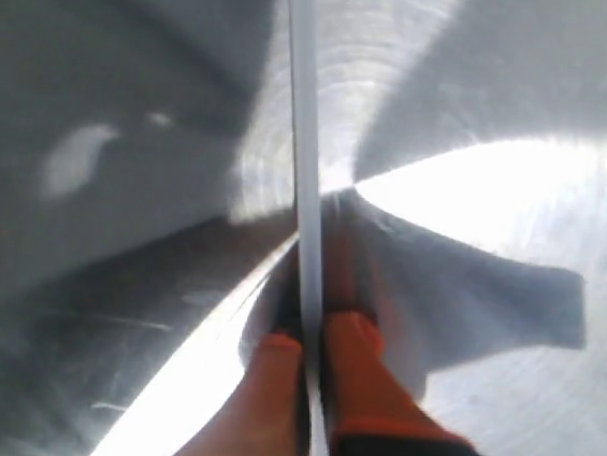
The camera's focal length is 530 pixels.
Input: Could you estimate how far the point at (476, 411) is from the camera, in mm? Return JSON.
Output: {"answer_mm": 128}
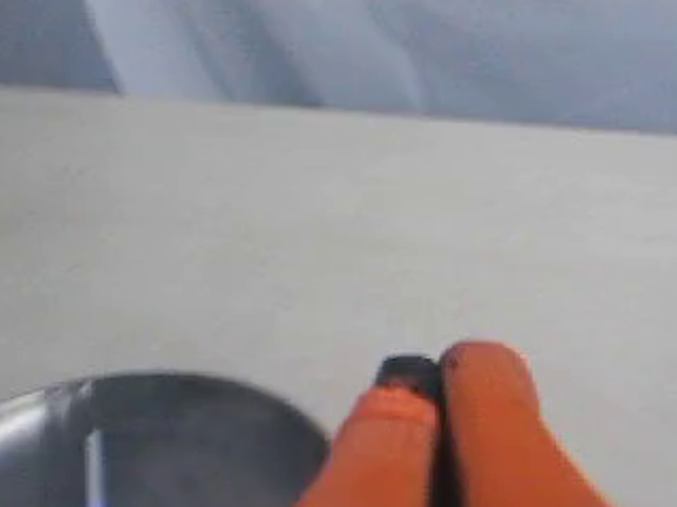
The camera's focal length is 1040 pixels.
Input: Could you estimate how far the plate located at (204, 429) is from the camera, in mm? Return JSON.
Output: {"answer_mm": 500}
